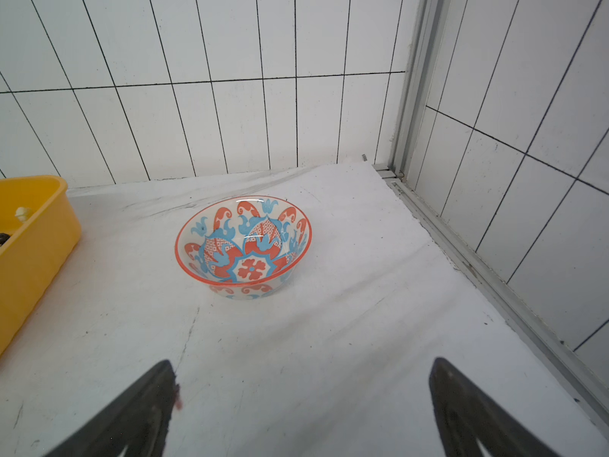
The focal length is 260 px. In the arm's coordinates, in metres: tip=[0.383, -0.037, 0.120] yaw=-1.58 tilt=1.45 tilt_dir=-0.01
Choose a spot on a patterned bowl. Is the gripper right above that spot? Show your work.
Patterned bowl: pixel (242, 256)
Going straight down, the gripper lands: below the picture
Gap right in the picture ≈ -0.064 m
Gap up in the picture ≈ 0.163 m
Picture right, in the arm's axes = (cos(yaw), sin(yaw)) = (cos(-1.58), sin(-1.58)) = (-0.009, -1.000)
Picture up, in the arm's axes = (-sin(yaw), cos(yaw)) = (1.000, -0.009)
Move = gap right * picture right + gap up * picture up = -0.064 * (-0.009, -1.000) + 0.163 * (1.000, -0.009) = (0.164, 0.063) m
New position = tip + move = (0.383, -0.037) + (0.164, 0.063) = (0.547, 0.026) m
Distance to move = sqrt(0.164^2 + 0.063^2) = 0.176 m
Lined up (within 0.02 m)? 0.176 >= 0.02, so no
